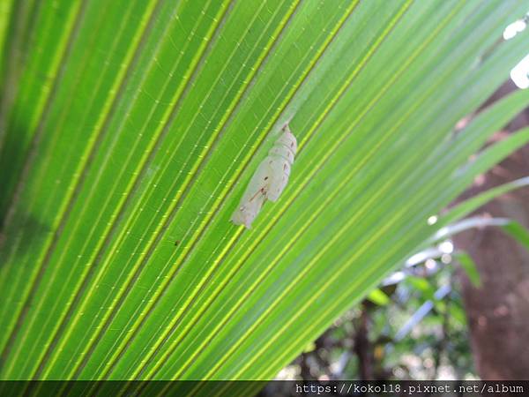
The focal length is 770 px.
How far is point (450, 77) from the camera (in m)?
0.22
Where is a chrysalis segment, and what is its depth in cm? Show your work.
Position in the image: (267, 179)
Edge pixels: (240, 224), (294, 136)
Size in pixels = √((294 - 240)² + (224 - 136)²) = 103 px
True size ≈ 2.5 cm
Depth = focal length · true size / size in pixels = 770 · 2.5 / 103 = 18.7 cm
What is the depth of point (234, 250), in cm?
19.4
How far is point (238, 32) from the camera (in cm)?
16.4
